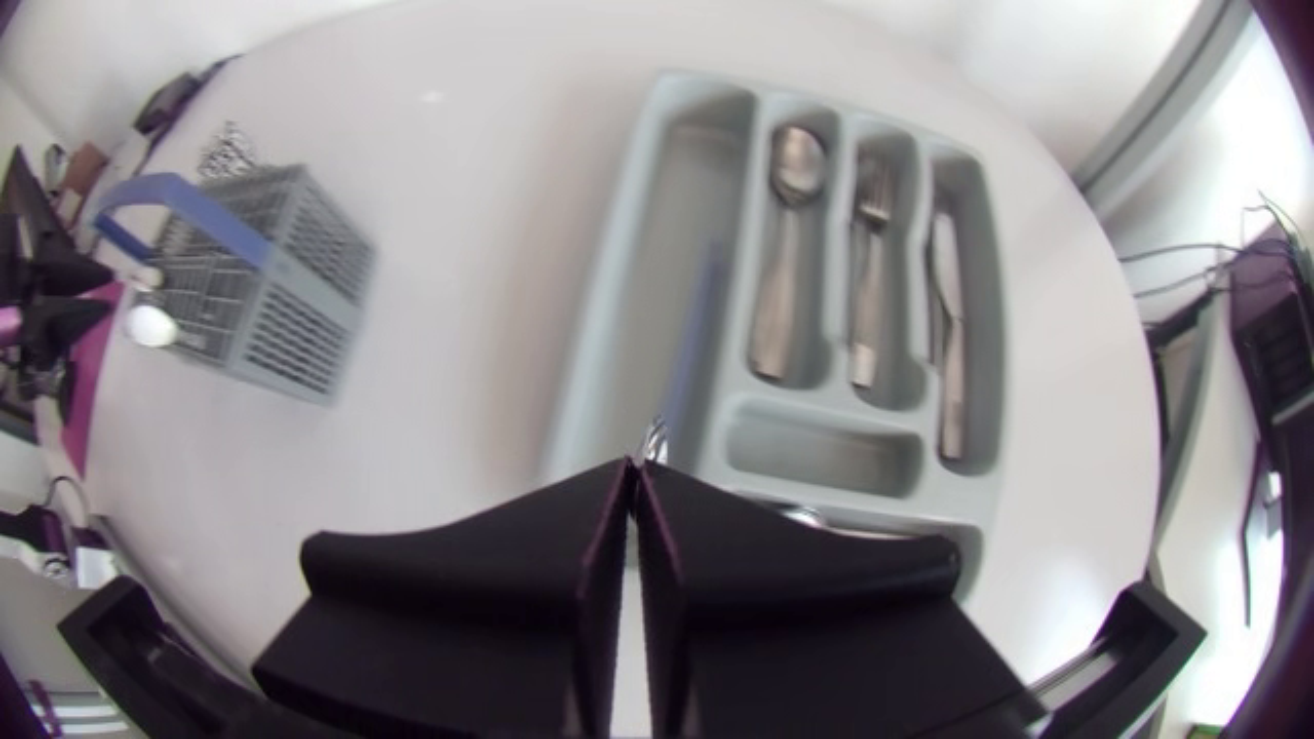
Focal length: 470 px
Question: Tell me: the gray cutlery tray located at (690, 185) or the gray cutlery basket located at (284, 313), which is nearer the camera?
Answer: gray cutlery basket

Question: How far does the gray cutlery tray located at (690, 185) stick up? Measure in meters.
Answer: 0.058

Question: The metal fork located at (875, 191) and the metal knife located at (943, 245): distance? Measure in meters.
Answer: 0.073

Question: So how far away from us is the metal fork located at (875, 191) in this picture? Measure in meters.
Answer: 0.326

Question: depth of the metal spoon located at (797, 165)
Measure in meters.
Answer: 0.326

